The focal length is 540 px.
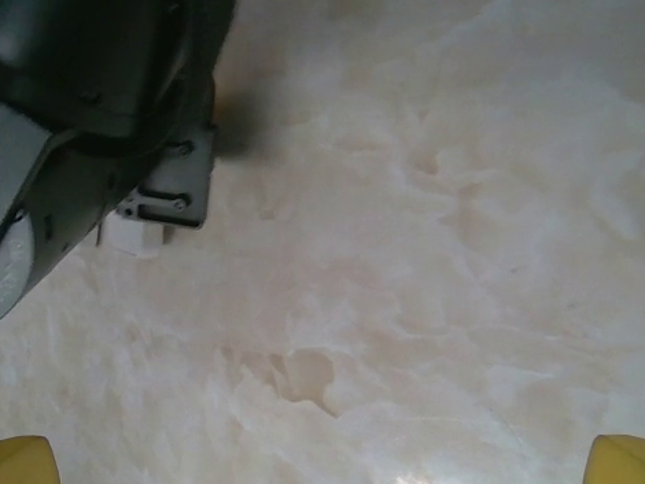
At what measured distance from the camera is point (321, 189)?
23.7 centimetres

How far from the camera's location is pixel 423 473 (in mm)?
202

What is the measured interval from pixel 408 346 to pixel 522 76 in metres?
0.10

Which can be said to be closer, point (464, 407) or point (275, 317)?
point (464, 407)

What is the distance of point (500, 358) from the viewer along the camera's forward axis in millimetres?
183

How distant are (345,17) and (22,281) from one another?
0.549 feet

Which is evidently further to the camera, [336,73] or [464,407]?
[336,73]

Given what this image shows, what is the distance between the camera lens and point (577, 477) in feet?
0.54

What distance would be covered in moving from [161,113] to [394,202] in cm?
10.0

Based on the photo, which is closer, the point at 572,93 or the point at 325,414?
the point at 572,93

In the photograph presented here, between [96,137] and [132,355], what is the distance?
23.0cm

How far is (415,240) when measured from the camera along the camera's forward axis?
0.675 feet

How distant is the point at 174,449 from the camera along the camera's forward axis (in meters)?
0.31

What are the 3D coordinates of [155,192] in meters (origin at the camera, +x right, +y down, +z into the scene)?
(-0.069, -0.020, 0.225)

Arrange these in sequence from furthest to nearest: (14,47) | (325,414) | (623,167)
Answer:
(325,414), (623,167), (14,47)

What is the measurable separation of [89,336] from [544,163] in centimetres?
32.4

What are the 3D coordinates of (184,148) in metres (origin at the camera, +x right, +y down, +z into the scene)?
(-0.055, -0.037, 0.217)

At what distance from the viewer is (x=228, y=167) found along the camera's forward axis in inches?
10.95

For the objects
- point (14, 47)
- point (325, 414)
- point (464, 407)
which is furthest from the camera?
point (325, 414)

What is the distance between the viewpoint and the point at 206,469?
0.29 m

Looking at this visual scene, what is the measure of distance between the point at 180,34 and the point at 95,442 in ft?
1.12

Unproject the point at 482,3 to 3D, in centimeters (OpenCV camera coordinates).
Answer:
(5.5, -8.3, 18.9)

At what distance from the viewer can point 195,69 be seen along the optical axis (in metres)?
0.13
